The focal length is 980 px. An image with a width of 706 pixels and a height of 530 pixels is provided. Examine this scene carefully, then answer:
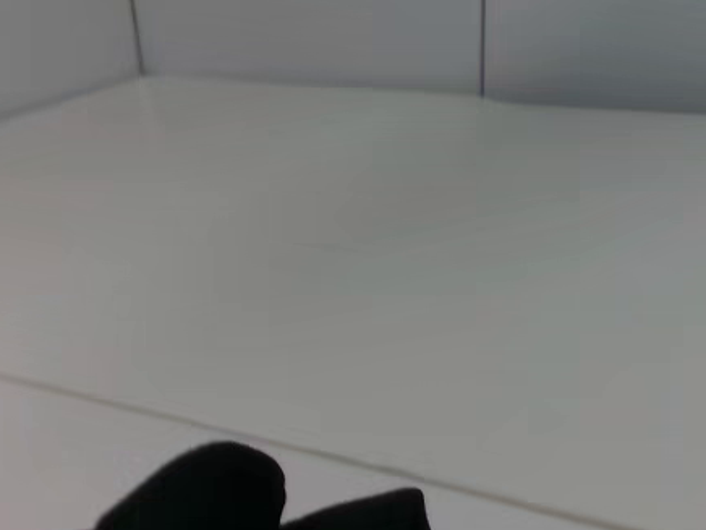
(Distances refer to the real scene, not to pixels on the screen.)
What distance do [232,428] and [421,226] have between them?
0.253 metres

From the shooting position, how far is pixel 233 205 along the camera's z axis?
0.689 metres

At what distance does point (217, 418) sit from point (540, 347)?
155mm

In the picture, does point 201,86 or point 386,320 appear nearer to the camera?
point 386,320

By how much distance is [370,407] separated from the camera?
422mm

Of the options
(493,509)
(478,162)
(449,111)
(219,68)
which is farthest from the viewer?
(219,68)

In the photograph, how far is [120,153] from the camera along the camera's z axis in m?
0.833

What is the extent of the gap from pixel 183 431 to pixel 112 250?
9.24 inches

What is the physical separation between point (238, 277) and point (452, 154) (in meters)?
0.271

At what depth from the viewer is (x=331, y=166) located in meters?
0.764

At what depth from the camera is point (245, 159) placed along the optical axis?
79.7 cm

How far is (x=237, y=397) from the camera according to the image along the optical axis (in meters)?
0.437

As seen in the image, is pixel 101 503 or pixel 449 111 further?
pixel 449 111

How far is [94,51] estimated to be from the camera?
105.0 centimetres

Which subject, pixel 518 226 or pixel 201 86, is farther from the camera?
pixel 201 86

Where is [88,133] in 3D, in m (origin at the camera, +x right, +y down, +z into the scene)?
(-0.238, -0.118, 0.897)

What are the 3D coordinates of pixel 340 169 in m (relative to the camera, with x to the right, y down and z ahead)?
(-0.009, -0.074, 0.758)

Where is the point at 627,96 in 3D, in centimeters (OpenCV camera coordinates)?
(24.3, -14.9, 86.7)

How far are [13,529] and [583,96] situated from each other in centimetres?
67.0

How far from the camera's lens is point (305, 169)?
2.505 ft

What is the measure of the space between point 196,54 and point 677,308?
28.08 inches

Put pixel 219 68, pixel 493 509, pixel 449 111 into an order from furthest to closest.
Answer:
1. pixel 219 68
2. pixel 449 111
3. pixel 493 509

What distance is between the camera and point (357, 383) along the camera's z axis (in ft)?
1.452
